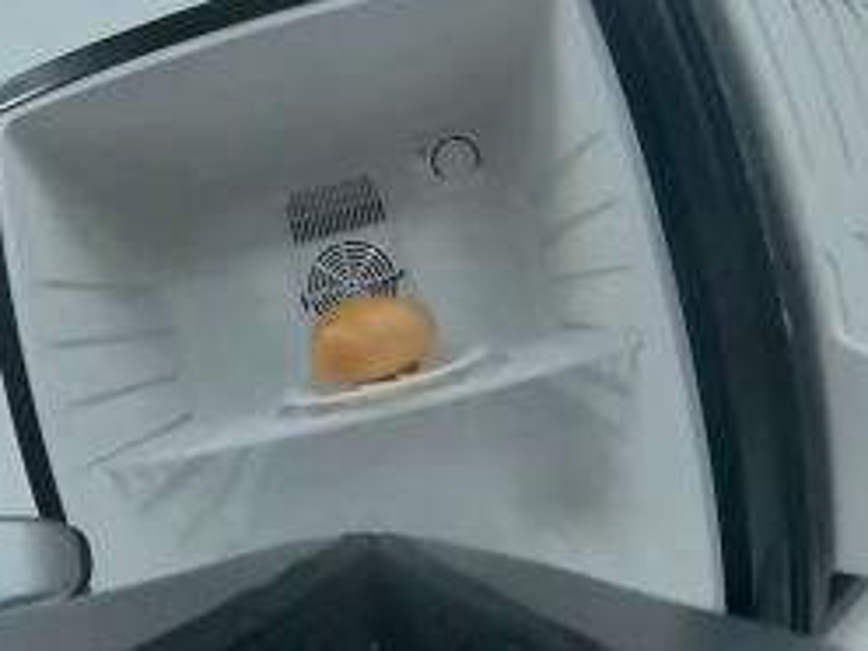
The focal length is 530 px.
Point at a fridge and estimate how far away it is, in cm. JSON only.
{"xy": [190, 162], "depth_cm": 43.2}
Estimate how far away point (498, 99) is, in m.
0.438
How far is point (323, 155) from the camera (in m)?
0.483
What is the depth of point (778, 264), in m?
0.215
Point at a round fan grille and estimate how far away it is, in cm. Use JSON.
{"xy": [351, 281], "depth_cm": 47.4}
